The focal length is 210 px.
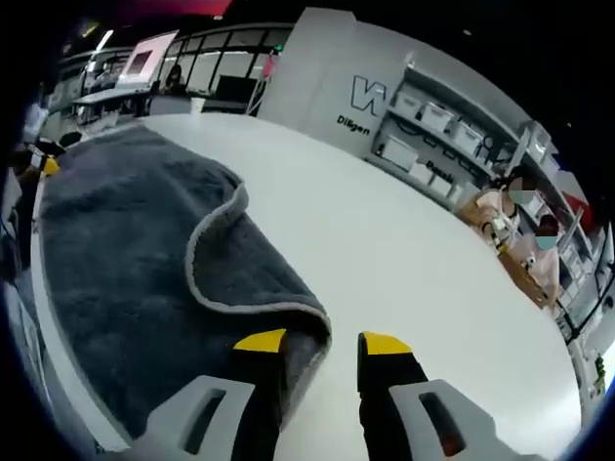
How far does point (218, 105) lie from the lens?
7.253 ft

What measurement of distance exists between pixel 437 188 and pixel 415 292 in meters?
2.282

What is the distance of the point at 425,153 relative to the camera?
222.0cm

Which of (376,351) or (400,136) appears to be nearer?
(376,351)

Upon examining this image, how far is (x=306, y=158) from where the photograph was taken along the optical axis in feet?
1.957

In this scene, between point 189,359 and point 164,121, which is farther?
point 164,121

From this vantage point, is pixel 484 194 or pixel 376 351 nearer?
pixel 376 351

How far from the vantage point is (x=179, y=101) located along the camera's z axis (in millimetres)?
1756

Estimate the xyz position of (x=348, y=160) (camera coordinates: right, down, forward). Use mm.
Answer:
(170, -298, 833)

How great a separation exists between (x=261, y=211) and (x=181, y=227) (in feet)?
0.371

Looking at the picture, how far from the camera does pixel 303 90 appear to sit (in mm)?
2391

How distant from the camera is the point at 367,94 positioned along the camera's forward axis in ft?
7.237

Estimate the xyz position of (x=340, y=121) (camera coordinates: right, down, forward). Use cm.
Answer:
(42.5, -147.7, 249.4)

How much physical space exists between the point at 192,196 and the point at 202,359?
7.99 inches

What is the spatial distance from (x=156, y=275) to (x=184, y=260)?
3.0 cm

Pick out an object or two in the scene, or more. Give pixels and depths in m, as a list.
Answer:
- white table [403,249]: 0.332 m

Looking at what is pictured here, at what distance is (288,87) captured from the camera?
2.398m

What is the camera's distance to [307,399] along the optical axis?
102 mm
